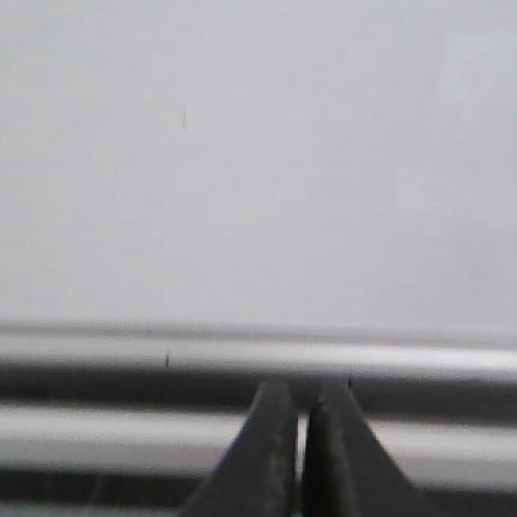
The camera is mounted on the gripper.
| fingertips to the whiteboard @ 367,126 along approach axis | 15.6 centimetres |
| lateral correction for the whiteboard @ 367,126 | right |
